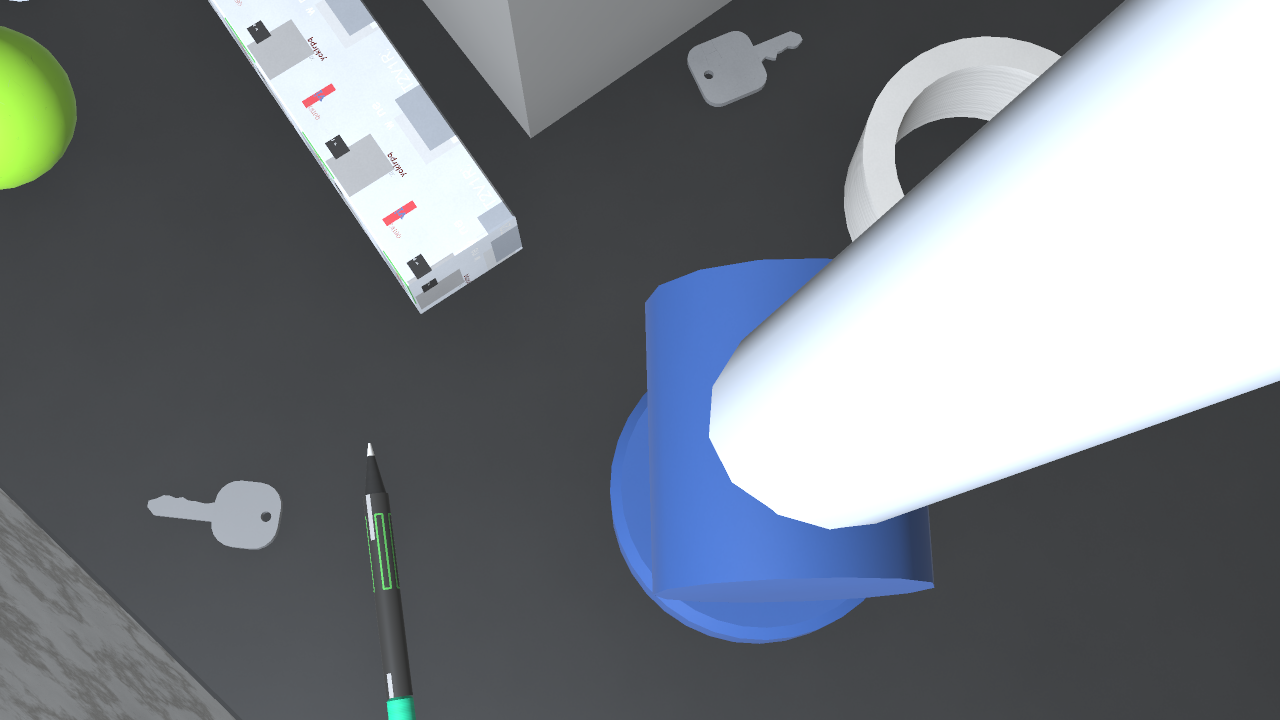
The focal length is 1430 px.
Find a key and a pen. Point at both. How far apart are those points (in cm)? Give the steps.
Key: at (231, 513), depth: about 54.2 cm
Pen: at (387, 595), depth: about 52.9 cm
Offset across the image: about 6.8 cm
Depth offset = 54.2 - 52.9 = 1.3 cm
Total distance = sqrt(offset across the image^2 + depth offset^2) = sqrt(6.8^2 + 1.3^2) = 6.9 cm
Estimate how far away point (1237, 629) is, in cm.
53.8
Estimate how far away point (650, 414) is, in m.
0.43
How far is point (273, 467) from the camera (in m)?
0.55
